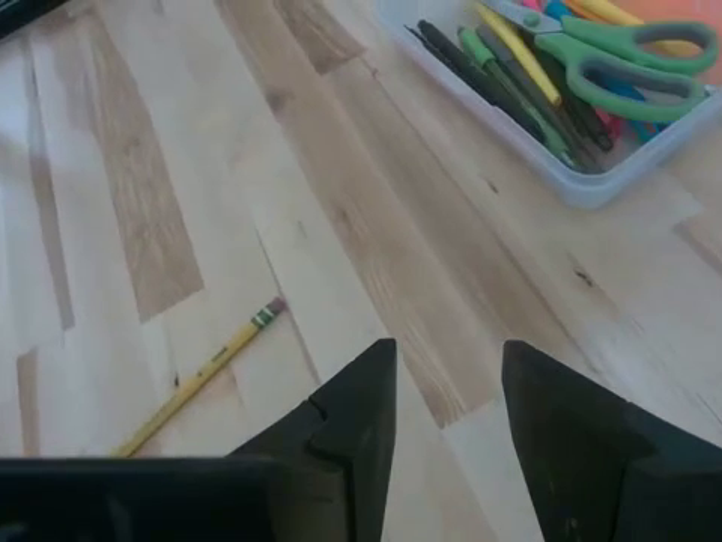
What's the 3D distance the spot at (330,71) to the spot at (86,283)? (Unit: centimetres)
22.5 cm
What depth does the camera see the spot at (375,112) at? (Unit: centimetres)
33.5 cm
If I'm looking through this camera, how far away is the spot at (473,80)? (Unit: centimetres)
29.8 cm
Which is nearer to the camera, would you say: the spot at (175,65) or the spot at (330,71)?
the spot at (330,71)
